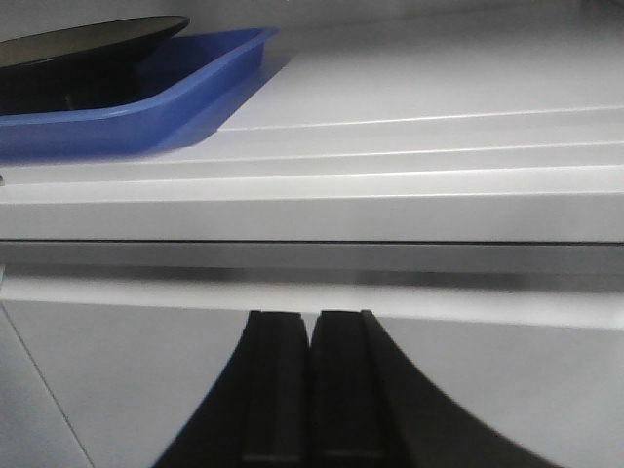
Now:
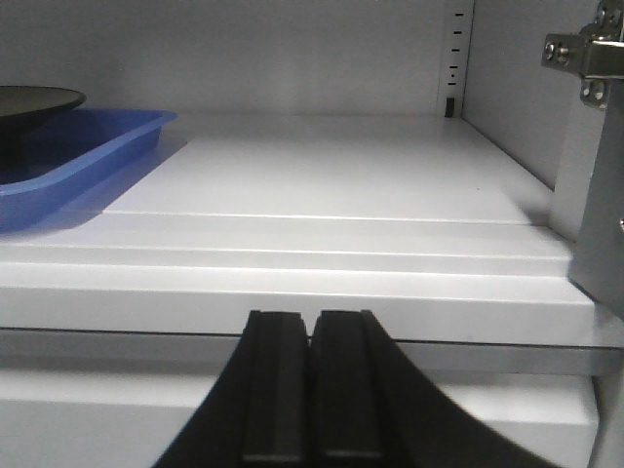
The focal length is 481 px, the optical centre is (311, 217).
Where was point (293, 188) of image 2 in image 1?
[407, 92]
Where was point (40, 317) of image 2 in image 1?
[170, 229]
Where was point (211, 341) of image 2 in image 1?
[331, 250]
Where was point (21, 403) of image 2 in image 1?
[162, 309]
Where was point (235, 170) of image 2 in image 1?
[341, 80]
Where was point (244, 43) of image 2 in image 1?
out of view
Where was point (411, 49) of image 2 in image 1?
out of view
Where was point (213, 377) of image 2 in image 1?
[335, 286]
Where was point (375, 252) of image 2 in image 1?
[510, 149]
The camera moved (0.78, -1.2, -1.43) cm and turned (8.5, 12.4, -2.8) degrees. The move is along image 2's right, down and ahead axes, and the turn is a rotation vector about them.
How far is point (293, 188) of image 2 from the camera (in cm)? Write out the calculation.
Same point in image 1: (407, 92)
Lens distortion: small
Corrected for the turn = (407, 92) rotated by (-8.5, -12.4, 2.8) degrees = (304, 170)
Disparity in y = 170 − 188 = -18 px
Pixels from centre = 170 − 217 = -47 px
Depth = (focal length × move down − pixels from centre × move ahead) ÷ disparity = (481 × (-1.2) − (-47) × (-1.43)) ÷ (-18) = (-577.2 − 67.21) ÷ (-18) = -644.41 ÷ (-18) = 35.8 cm
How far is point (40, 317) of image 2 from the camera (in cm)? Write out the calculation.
Same point in image 1: (170, 229)
Lens distortion: small
Corrected for the turn = (170, 229) rotated by (-8.5, -12.4, 2.8) degrees = (42, 296)
Disparity in y = 296 − 317 = -21 px
Pixels from centre = 296 − 217 = 79 px
Depth = (focal length × move down − pixels from centre × move ahead) ÷ disparity = (481 × (-1.2) − 79 × (-1.43)) ÷ (-21) = (-577.2 − (-112.97)) ÷ (-21) = -464.23 ÷ (-21) = 22.1 cm
